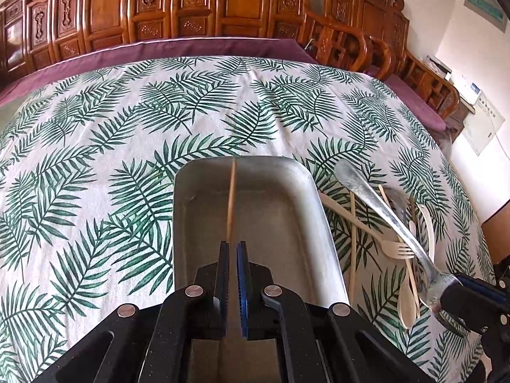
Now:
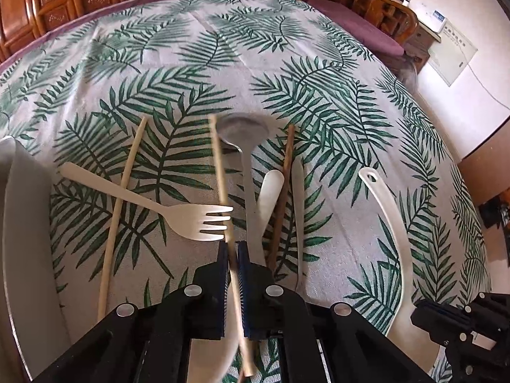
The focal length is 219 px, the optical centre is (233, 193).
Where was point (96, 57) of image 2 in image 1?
[274, 103]
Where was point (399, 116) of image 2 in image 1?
[452, 194]
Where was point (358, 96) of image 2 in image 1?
[433, 180]
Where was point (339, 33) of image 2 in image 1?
[416, 123]
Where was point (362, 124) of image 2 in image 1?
[436, 199]
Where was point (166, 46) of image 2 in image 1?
[332, 119]
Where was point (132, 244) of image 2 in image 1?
[362, 254]
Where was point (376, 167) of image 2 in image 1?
[443, 225]
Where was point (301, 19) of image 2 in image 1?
[393, 108]
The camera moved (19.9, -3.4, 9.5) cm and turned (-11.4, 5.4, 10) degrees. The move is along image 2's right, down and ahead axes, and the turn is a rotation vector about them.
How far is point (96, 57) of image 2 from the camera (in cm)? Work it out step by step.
Match in image 1: (274, 103)
Lens distortion: too large to triangulate
Depth by eye ≈ 21.7 cm
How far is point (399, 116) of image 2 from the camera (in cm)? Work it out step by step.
Match in image 1: (452, 194)
Lens distortion: too large to triangulate
Depth by eye ≈ 22.1 cm
